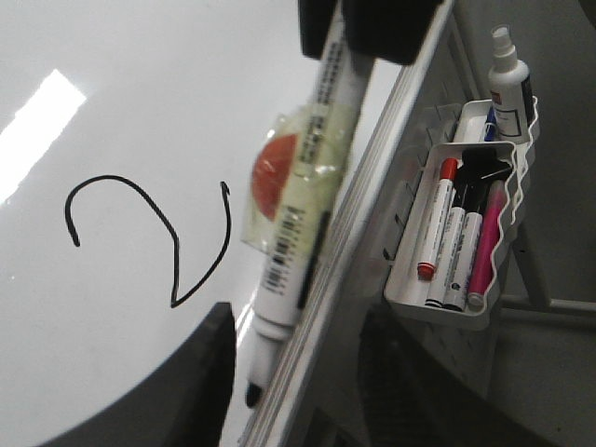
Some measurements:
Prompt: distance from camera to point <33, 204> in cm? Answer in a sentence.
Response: Looking through the camera, point <33, 204> is about 23.7 centimeters away.

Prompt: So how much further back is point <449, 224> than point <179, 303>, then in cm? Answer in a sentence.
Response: Depth-wise, point <449, 224> exceeds point <179, 303> by 19.8 centimeters.

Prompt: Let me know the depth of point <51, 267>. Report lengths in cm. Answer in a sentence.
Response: The image puts point <51, 267> at a depth of 22.7 centimeters.

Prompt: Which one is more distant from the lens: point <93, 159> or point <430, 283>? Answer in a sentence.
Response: When point <93, 159> and point <430, 283> are compared by camera distance, the farther is point <430, 283>.

